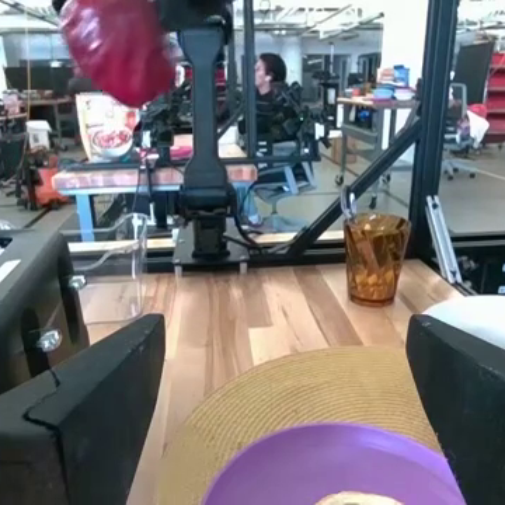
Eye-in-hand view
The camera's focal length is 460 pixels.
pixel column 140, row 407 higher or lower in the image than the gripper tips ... lower
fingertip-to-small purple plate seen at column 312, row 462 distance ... 284 millimetres
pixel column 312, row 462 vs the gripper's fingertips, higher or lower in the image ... lower
